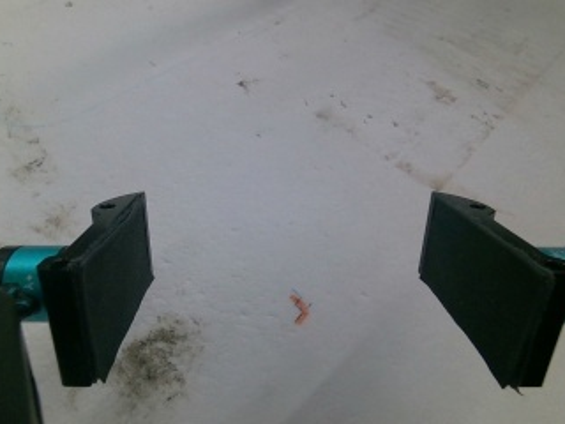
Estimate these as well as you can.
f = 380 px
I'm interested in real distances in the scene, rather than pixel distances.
| est. distance the spot at pixel column 269, row 140 to the spot at pixel column 269, row 165 | 2 cm |
| distance camera to the spot at pixel column 269, row 140 | 20 cm |
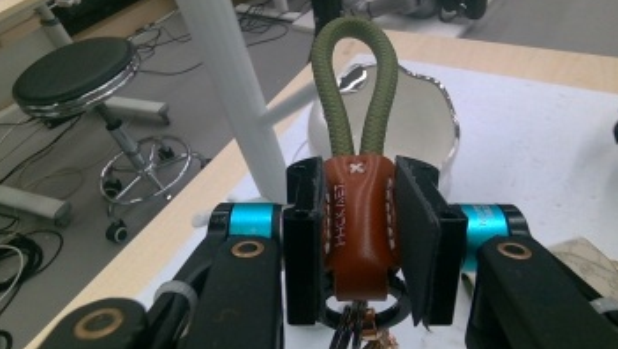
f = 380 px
| est. distance the spot at pixel column 534, row 281 to the spot at pixel column 566, row 245 | 32 cm |
| distance camera to the spot at pixel column 441, row 127 | 34 cm |
